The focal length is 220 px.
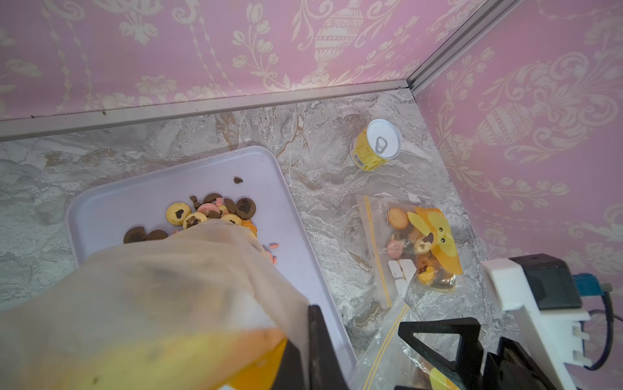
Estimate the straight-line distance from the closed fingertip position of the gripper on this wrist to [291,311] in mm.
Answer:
8

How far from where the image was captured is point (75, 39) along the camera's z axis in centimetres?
23.0

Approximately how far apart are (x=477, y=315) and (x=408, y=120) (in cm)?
42.3

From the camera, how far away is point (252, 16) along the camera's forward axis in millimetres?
278

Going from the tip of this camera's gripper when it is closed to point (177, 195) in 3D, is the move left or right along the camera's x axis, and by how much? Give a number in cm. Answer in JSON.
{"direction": "left", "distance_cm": 18.6}

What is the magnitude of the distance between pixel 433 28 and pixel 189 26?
1.484 ft

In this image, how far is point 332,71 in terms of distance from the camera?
448mm

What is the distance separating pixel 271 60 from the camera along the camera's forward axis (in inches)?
14.13

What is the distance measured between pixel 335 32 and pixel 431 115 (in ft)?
1.284

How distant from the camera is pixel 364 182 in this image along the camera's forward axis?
43.6 cm

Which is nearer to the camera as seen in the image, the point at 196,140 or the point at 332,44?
the point at 196,140

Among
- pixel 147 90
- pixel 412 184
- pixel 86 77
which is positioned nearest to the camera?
pixel 86 77

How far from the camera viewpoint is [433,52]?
52.7cm

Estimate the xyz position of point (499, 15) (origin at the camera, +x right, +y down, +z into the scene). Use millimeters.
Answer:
(376, -326, 430)

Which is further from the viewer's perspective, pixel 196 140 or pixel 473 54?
pixel 473 54

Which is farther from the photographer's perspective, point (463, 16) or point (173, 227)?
point (463, 16)

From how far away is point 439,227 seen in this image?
1.363ft

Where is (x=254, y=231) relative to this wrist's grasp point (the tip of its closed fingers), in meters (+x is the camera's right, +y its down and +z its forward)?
(-0.080, 0.004, 0.227)

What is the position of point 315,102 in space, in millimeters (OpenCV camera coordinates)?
(14, -170, 445)

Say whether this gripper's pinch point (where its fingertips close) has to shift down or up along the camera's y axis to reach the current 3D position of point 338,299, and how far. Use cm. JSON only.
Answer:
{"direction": "down", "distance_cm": 11.4}

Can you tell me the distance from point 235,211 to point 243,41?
0.743ft

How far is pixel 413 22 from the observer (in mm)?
402

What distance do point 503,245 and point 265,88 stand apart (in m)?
0.647

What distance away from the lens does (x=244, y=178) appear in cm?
35.0

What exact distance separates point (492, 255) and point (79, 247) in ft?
2.651

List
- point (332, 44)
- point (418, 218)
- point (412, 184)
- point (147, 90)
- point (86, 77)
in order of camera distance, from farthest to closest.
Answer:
1. point (412, 184)
2. point (418, 218)
3. point (332, 44)
4. point (147, 90)
5. point (86, 77)

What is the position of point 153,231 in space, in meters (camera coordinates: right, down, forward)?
(-0.203, 0.048, 0.285)
